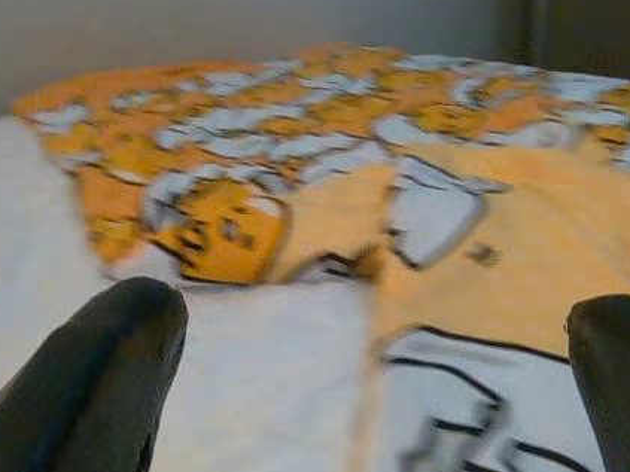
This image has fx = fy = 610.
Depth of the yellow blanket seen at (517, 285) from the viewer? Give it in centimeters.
About 41.7 centimeters

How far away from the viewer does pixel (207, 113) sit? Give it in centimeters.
About 96.8 centimeters

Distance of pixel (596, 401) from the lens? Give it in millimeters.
About 94 millimeters

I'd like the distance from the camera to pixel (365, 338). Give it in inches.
About 16.8 inches

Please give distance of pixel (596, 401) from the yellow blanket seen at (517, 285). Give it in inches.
About 13.2 inches

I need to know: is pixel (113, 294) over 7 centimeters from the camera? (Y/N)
Y

